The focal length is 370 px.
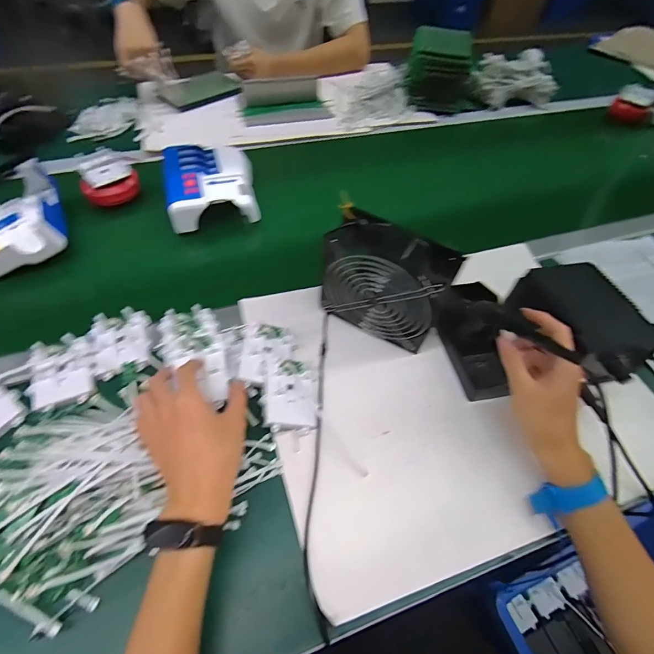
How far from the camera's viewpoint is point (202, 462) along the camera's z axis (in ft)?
1.07

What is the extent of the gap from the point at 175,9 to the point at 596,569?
134.7cm

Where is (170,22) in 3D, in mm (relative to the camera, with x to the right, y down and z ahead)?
(-403, -783, 961)

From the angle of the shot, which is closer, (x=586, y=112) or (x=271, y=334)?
(x=271, y=334)

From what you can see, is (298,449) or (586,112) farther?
(586,112)

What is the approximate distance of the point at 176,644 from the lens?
0.863ft

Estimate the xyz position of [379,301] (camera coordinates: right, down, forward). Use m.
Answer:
(0.062, -0.030, 0.444)

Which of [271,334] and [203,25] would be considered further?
[203,25]

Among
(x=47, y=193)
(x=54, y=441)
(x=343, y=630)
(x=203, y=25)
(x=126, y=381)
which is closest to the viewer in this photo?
(x=343, y=630)

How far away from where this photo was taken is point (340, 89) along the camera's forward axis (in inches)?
34.20

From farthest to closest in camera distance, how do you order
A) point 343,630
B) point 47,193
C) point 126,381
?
point 47,193 → point 126,381 → point 343,630

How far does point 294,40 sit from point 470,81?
0.48 meters

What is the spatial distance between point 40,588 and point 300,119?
0.90 m

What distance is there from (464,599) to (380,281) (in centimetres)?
43.0

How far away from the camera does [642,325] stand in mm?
449

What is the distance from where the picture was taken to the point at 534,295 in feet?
1.65

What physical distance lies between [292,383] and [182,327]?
15.5cm

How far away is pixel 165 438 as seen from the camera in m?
0.34

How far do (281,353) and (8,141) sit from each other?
2.182 feet

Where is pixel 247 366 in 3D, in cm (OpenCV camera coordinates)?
(-9.5, 4.7, 44.3)

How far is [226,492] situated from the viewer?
328mm

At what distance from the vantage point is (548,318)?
1.292ft

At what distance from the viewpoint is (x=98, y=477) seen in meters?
0.36
